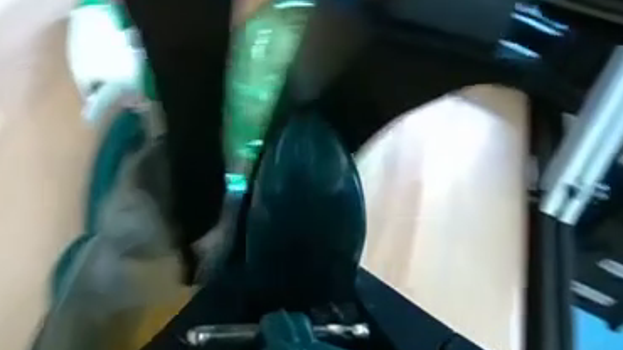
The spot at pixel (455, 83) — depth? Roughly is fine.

9 cm

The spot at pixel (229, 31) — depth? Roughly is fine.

9 cm

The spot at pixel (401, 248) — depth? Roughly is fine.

30 cm

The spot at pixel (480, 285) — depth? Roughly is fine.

30 cm

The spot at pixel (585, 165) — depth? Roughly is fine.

36 cm

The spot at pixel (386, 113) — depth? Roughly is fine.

10 cm

